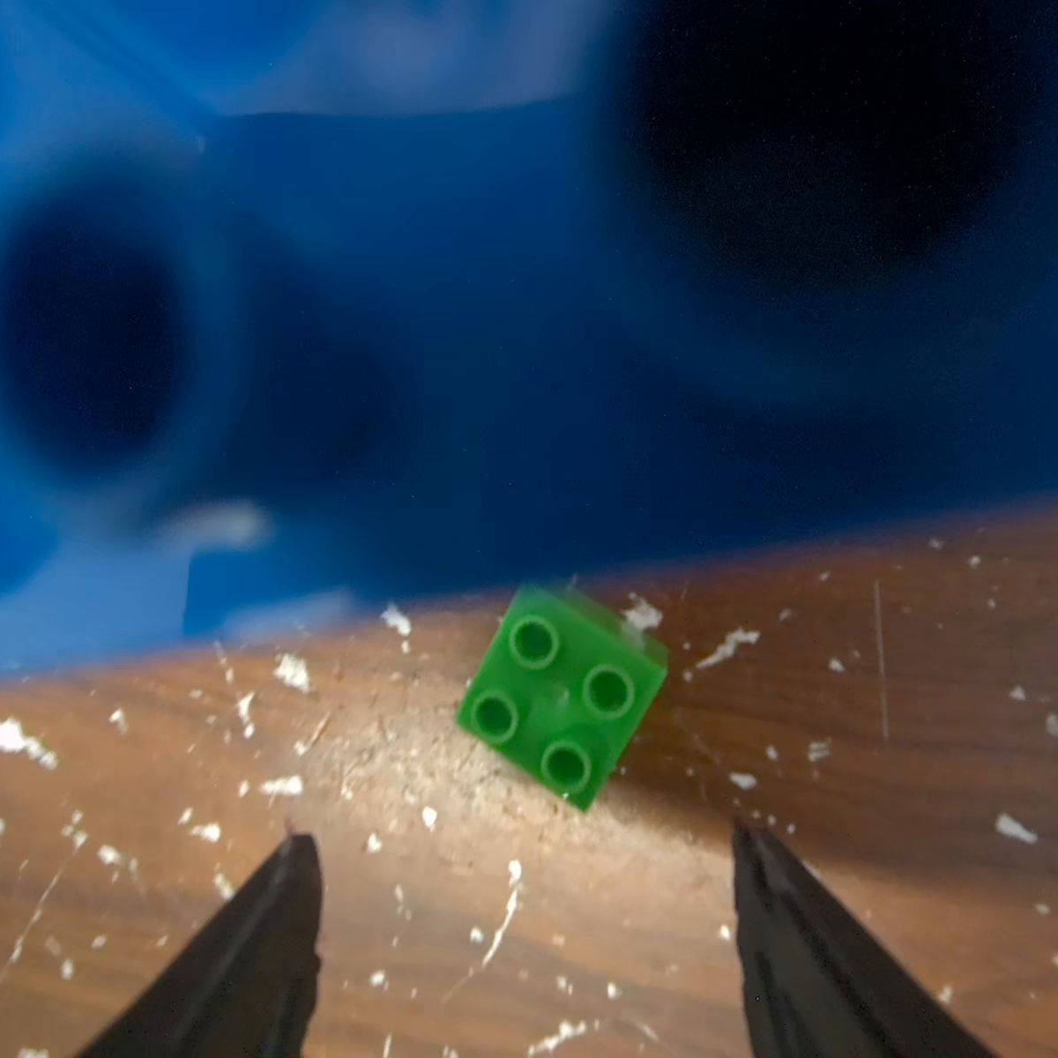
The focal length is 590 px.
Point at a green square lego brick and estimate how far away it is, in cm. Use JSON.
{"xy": [571, 674], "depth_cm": 11.6}
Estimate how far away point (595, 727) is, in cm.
11.5
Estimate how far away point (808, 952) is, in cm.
7.0
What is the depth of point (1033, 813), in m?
0.113
